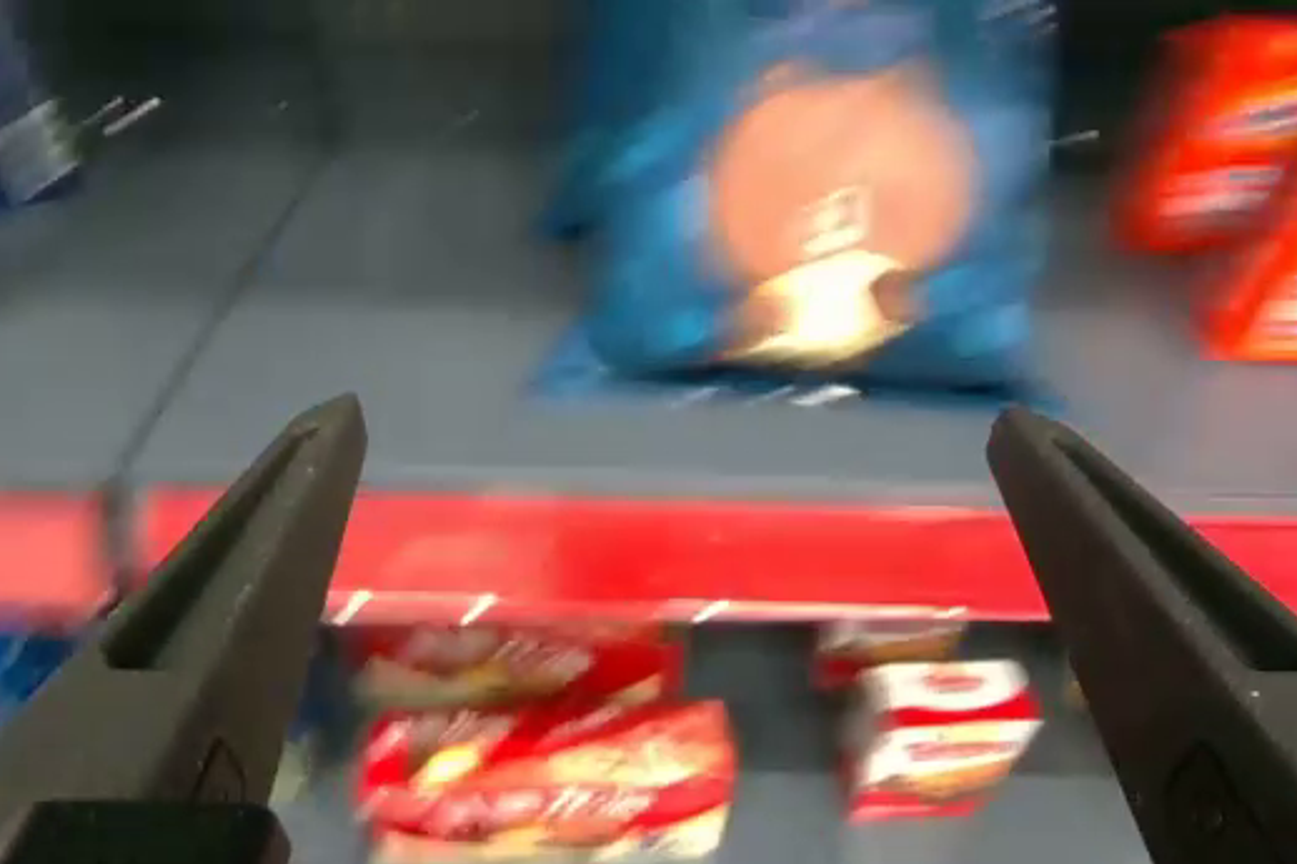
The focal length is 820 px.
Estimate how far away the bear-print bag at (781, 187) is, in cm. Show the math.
Physical span ≈ 14.6 cm
Edges: (606, 179), (1039, 199)
Span in the image = √((1039 - 606)² + (199 - 179)²) = 433 px
Distance from the camera = focal length · physical span / span in the image = 820 · 14.6 / 433 = 27.6 cm
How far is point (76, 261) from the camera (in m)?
0.389
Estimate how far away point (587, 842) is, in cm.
55.2
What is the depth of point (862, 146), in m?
0.261
